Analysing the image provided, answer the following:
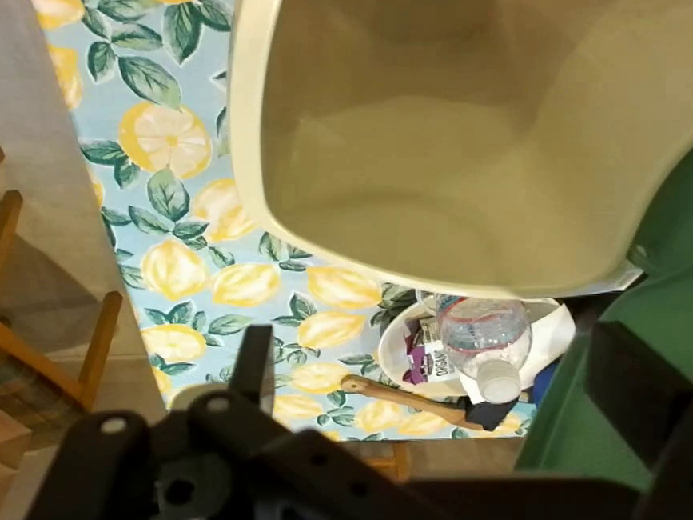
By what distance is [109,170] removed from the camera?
511 mm

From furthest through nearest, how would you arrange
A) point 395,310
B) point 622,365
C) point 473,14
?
point 395,310
point 473,14
point 622,365

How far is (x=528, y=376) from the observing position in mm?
740

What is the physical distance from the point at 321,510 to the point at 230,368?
2.296 ft

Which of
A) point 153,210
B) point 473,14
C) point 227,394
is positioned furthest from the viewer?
point 153,210

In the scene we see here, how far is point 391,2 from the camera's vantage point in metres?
0.386

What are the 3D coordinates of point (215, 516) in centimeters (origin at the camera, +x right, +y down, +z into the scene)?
(-2.6, 5.0, 11.4)

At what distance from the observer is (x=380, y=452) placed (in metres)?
1.639

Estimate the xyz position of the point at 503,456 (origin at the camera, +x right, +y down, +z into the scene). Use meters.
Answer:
(0.490, 0.617, 1.849)

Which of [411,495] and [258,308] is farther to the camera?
[258,308]

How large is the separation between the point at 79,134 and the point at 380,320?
384 millimetres

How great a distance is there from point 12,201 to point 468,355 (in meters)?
1.438

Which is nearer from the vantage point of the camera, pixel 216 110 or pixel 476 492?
pixel 476 492

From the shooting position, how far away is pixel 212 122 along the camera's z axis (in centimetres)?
48.4

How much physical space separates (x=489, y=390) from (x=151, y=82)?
1.113 feet

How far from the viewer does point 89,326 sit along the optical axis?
6.299 feet

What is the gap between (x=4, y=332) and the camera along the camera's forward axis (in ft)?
4.333

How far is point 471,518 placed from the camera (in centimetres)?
8.7

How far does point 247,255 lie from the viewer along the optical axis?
60.4cm

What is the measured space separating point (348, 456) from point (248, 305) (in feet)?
1.912

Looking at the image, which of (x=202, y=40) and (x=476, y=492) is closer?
(x=476, y=492)

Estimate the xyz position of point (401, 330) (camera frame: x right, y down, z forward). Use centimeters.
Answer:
(6.4, 8.1, 68.2)

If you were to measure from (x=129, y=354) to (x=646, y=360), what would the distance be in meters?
2.023
